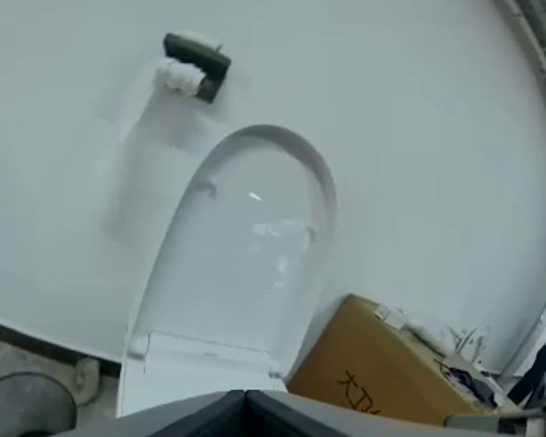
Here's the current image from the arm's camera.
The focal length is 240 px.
The photo places the raised seat at [245, 254] at a depth of 50 cm.
Taking depth into account, the raised seat at [245, 254] and pixel [144, 261] are 36 cm apart.
Along the camera's viewing axis, pixel [93, 407] is 49 cm out.
The estimated depth of pixel [250, 310] from the camera is 50 cm.
From where the picture was taken, pixel [382, 81] is about 77 cm away.
From the look of it, pixel [65, 262] is 55 cm from the camera.
Depth-wise, pixel [144, 261] exceeds pixel [188, 74] by 13 cm.
Pixel [79, 368] sits 56 cm from the camera.
